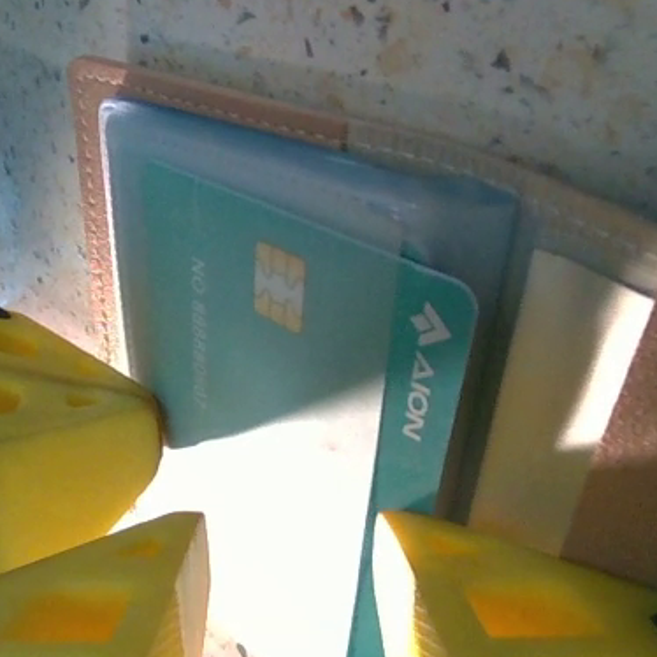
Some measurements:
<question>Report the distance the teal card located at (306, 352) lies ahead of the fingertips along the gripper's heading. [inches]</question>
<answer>~0.3 inches</answer>
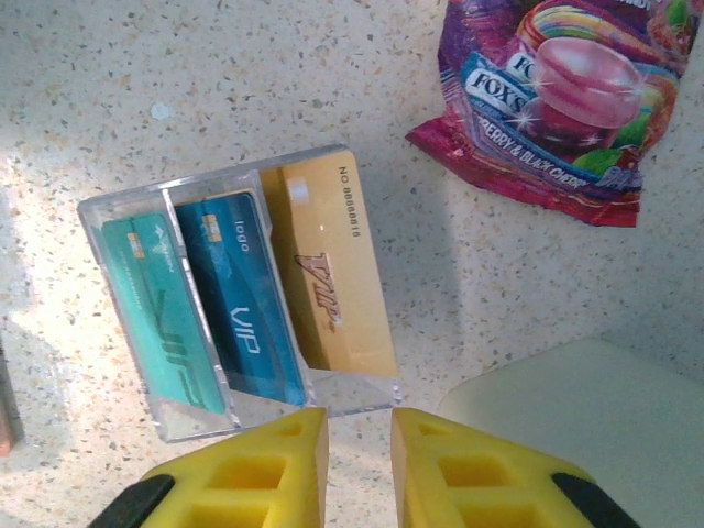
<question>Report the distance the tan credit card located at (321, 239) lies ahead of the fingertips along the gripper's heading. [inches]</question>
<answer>~3.1 inches</answer>
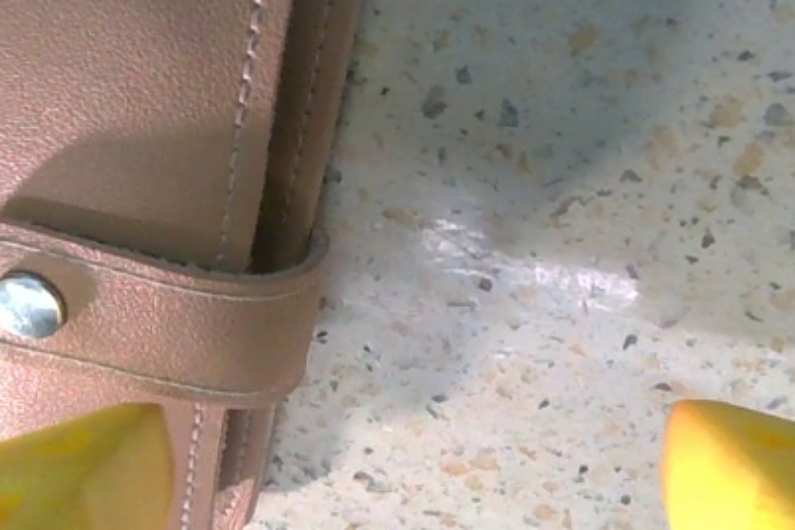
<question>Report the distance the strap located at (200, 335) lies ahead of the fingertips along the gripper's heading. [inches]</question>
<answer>~0.4 inches</answer>
